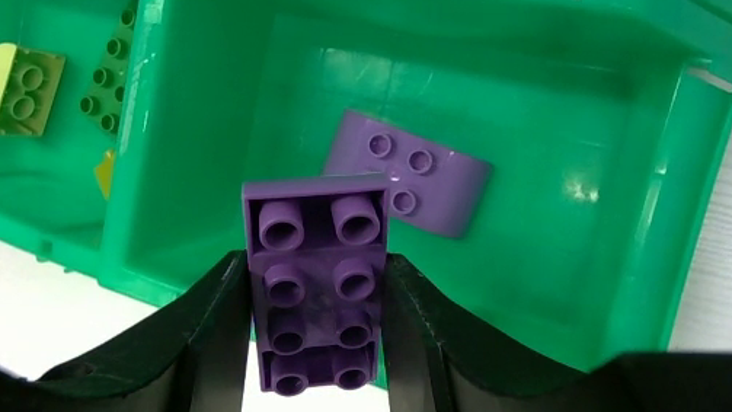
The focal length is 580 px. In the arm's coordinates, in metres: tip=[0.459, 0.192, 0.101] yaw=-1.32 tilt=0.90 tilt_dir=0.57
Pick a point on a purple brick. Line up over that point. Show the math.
Purple brick: at (317, 283)
Going straight down, the gripper lands at: (315, 265)
Offset right in the picture ≈ 0.008 m
Offset up in the picture ≈ -0.001 m
Picture right, in the arm's axes = (cos(yaw), sin(yaw)) = (cos(-1.32), sin(-1.32)) = (0.248, -0.969)
Picture up, in the arm's axes = (-sin(yaw), cos(yaw)) = (0.969, 0.248)
Move = offset right × picture right + offset up × picture up = 0.008 × (0.248, -0.969) + (-0.001) × (0.969, 0.248) = (0.001, -0.008) m
Goal = tip + move = (0.459, 0.192) + (0.001, -0.008) = (0.460, 0.184) m
Distance to move = √(0.001² + (-0.008)²) = 0.008 m
Lined up before moving (within 0.02 m)? 0.008 < 0.02, so yes
